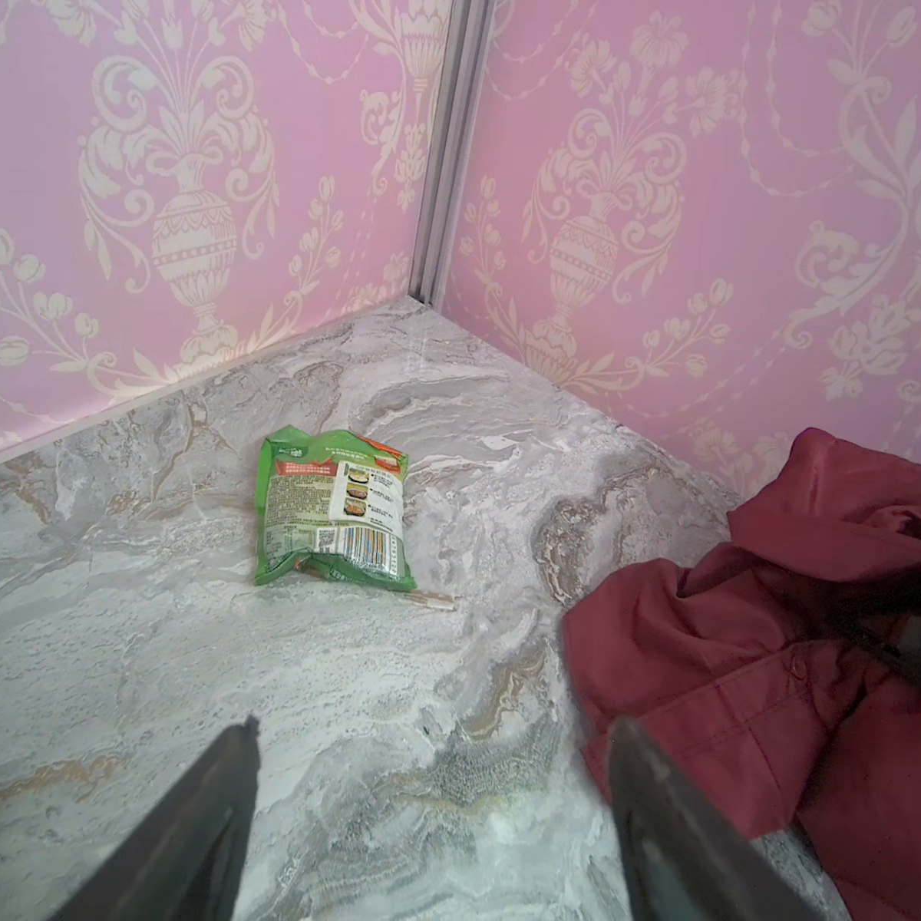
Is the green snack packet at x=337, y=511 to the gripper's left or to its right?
Left.
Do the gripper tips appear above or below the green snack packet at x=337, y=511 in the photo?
Below.
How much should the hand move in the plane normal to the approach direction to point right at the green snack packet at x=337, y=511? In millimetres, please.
67 millimetres left / 118 millimetres down.
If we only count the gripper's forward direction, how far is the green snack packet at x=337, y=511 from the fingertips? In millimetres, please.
260 millimetres.
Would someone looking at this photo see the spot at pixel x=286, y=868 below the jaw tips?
Yes.
